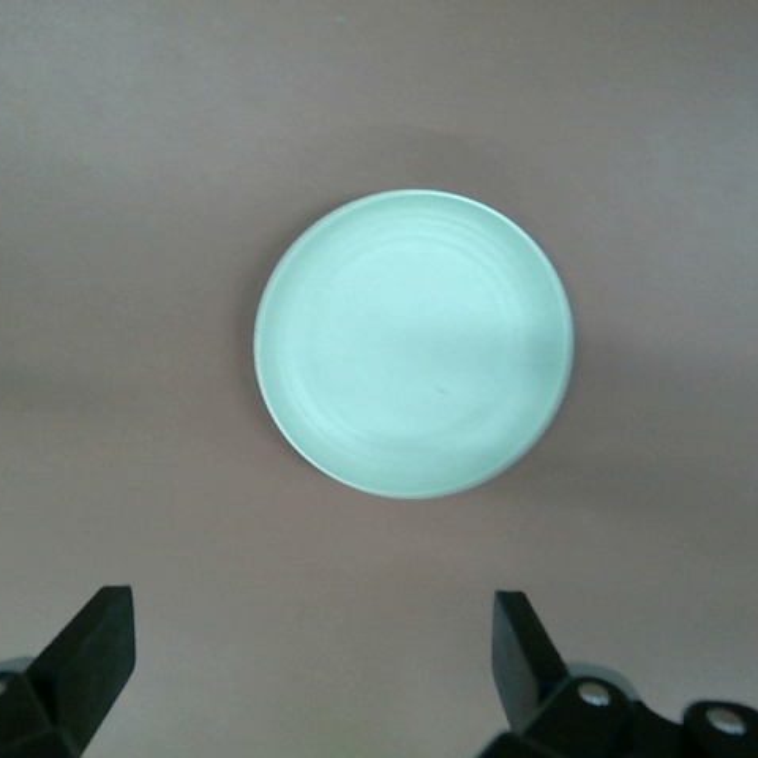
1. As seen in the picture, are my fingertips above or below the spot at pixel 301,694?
above
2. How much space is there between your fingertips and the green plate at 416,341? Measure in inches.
about 12.2 in
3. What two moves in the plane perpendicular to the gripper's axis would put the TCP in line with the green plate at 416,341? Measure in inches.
right by 2.2 in and up by 2.2 in
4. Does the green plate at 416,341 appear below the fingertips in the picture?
no
